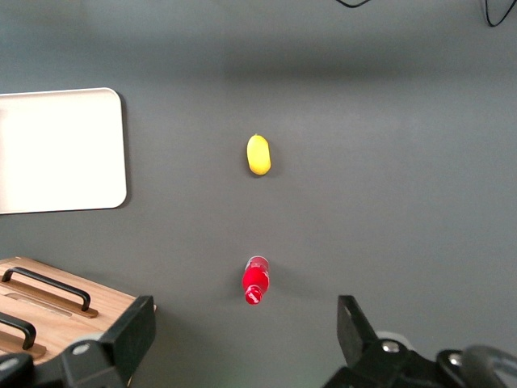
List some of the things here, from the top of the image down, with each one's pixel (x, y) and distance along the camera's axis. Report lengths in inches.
- white tray: [64, 149], 27.3 in
- yellow mango: [258, 157], 25.7 in
- red bottle: [255, 278], 21.8 in
- wooden box: [63, 307], 21.8 in

